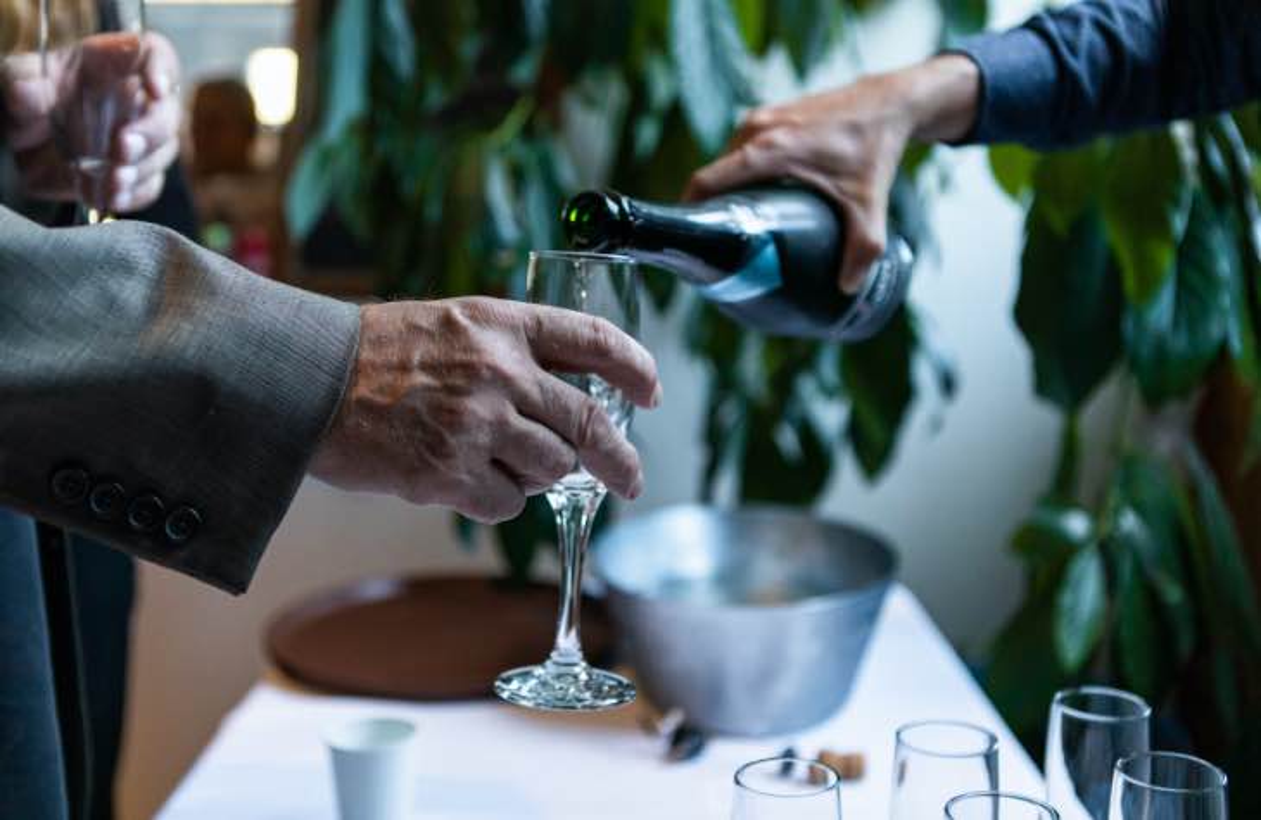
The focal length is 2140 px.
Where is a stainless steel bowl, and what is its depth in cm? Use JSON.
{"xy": [745, 613], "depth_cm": 140.7}
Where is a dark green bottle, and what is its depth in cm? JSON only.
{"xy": [748, 256], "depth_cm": 124.6}
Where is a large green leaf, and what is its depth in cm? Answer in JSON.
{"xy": [1184, 313], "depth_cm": 161.5}
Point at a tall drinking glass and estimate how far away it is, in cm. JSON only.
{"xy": [577, 485], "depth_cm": 108.6}
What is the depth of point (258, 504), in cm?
103.8
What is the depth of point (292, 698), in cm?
153.9
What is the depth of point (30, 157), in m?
1.367
